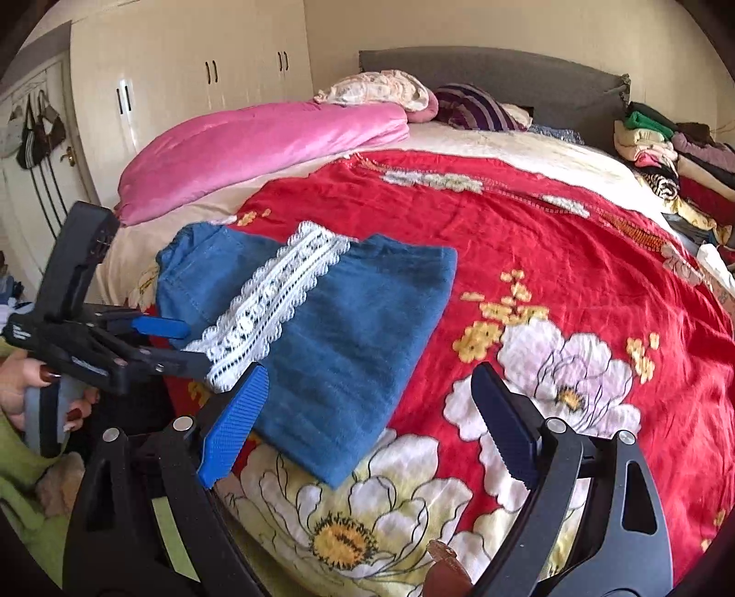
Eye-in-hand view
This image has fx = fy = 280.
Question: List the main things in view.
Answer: There is a bed with a red floral cover, a folded blue denim item with white lace, a pink quilt, pillows, a grey headboard, a pale wardrobe, stacks of folded clothes, bags hanging on a door, and hand-held grippers.

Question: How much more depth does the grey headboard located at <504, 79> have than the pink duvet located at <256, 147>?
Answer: 27.1in.

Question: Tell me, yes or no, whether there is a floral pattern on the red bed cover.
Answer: Yes, the red bed cover has large flowers on it.

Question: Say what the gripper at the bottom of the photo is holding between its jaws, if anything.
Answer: Nothing, its jaws are open.

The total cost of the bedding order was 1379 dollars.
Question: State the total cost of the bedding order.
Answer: The bedding order cost 1379 dollars in total.

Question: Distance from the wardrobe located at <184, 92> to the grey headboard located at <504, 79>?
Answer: 94.6in.

